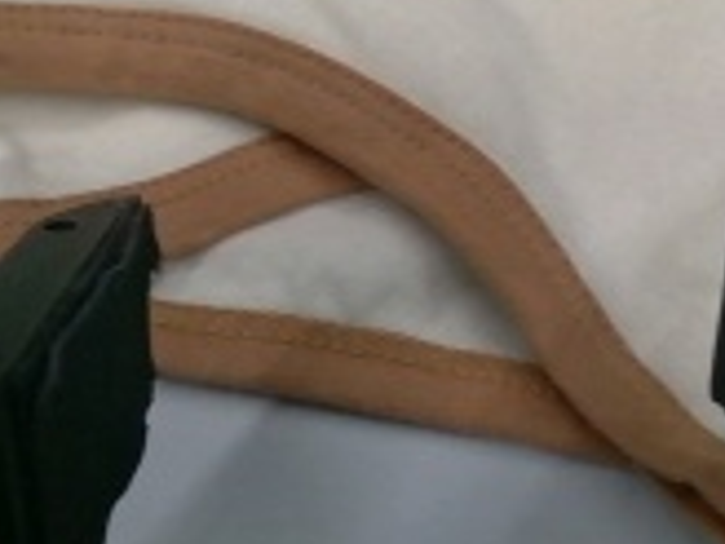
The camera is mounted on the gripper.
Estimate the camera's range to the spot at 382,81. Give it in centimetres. Approximately 13.7 cm.
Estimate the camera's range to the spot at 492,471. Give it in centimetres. Approximately 12.2 cm.
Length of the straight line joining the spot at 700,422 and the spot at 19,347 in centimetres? Approximately 8.7 cm.
